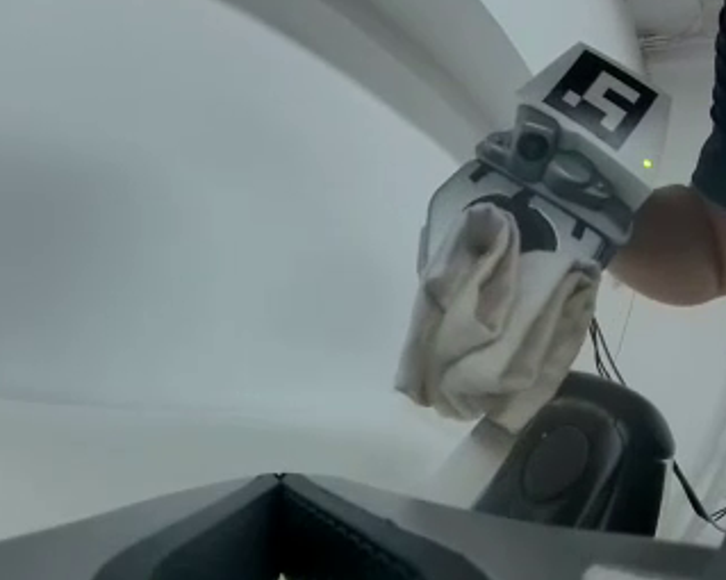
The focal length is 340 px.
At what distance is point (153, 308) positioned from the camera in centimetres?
36.0

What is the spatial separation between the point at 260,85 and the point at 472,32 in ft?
1.196

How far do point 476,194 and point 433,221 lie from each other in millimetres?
34

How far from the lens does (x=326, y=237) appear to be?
20.27 inches

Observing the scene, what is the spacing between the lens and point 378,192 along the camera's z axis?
566 mm

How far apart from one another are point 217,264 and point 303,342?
0.632 feet

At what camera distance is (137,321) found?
0.349 m

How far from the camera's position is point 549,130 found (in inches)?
7.40

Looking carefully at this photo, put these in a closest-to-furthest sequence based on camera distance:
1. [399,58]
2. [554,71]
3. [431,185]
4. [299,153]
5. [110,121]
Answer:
1. [554,71]
2. [110,121]
3. [299,153]
4. [399,58]
5. [431,185]

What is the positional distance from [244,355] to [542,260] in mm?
415

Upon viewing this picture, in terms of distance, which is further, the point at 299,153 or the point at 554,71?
the point at 299,153

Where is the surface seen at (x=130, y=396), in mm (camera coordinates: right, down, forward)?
(-290, 136, 357)

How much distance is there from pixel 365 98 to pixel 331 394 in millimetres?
501

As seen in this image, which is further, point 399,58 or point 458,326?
point 399,58

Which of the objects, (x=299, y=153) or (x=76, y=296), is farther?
(x=299, y=153)

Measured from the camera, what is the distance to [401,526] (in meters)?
0.070

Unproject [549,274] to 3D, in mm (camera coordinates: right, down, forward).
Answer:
(77, -7, 139)

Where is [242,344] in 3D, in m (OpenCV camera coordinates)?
(-0.167, 0.077, 0.455)

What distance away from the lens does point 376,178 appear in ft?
1.829

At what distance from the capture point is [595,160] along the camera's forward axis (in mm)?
187

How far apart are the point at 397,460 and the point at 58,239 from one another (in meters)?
0.547

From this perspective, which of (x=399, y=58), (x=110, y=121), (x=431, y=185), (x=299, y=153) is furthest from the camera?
(x=431, y=185)

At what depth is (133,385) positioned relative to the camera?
1.172 feet
